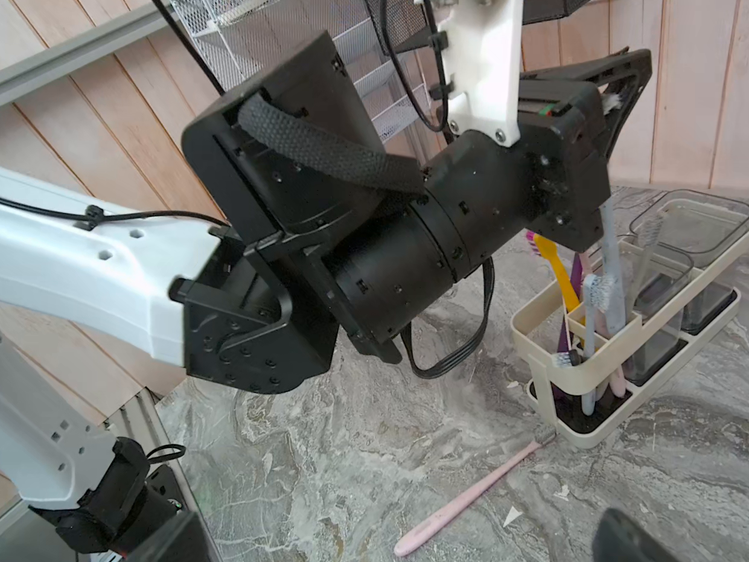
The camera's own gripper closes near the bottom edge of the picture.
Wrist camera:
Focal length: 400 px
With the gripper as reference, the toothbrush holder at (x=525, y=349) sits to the right.
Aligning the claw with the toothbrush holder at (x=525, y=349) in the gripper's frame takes 107 mm to the right and 104 mm down.
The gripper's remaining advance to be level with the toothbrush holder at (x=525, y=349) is 242 mm.
